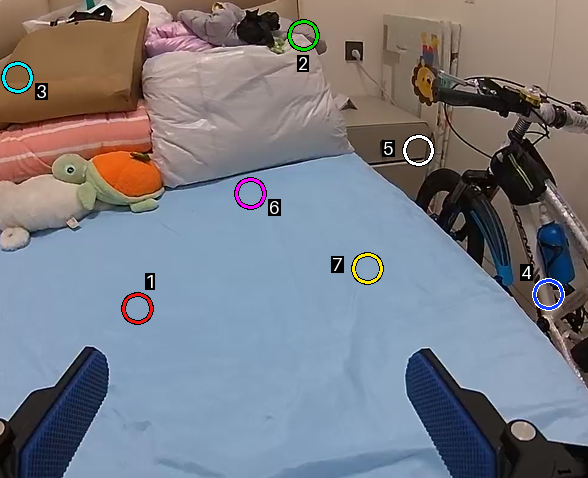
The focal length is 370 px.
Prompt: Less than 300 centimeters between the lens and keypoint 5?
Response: yes

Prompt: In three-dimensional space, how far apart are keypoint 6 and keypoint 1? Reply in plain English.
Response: Just about 37.6 centimeters.

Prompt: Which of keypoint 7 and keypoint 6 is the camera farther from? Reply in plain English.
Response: The more distant is keypoint 6.

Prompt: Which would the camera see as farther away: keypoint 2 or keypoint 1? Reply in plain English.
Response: Keypoint 2 lies farther out.

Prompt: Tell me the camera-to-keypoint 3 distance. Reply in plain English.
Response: Approximately 67.8 centimeters.

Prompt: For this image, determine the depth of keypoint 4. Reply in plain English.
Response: The camera is 76.5 centimeters from keypoint 4.

